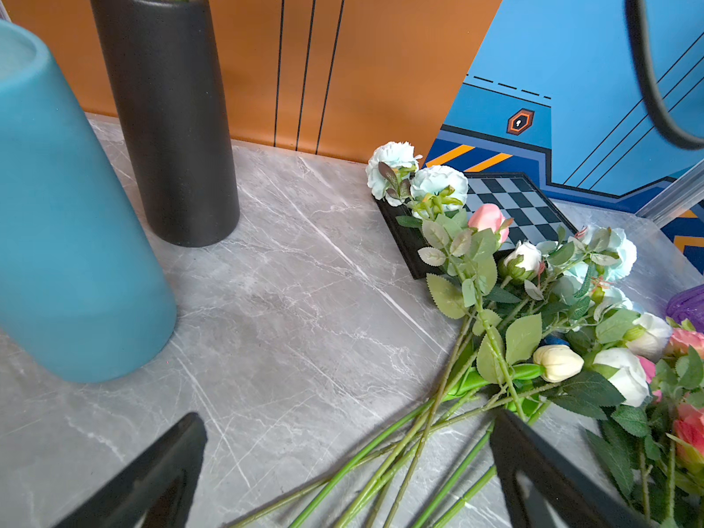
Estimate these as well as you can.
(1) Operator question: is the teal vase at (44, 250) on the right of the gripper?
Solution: nope
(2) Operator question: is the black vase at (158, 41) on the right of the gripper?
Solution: nope
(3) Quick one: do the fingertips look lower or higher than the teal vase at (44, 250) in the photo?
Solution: In the photo, the fingertips appear lower than the teal vase at (44, 250).
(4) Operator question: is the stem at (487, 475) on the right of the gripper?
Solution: yep
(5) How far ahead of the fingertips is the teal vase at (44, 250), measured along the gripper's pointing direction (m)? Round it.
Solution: Approx. 0.07 metres.
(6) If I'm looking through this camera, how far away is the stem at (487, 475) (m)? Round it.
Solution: Around 0.26 metres.
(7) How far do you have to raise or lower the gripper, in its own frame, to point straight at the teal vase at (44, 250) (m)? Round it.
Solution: Move the gripper 0.03 metres up.
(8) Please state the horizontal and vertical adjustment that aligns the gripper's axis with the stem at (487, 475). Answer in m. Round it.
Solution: It's 0.12 metres right and 0.19 metres down in the gripper's frame.
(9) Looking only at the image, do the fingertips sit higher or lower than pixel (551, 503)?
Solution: In the image, the fingertips appear higher than pixel (551, 503).
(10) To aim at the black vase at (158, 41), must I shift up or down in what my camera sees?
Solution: Move the hand up.
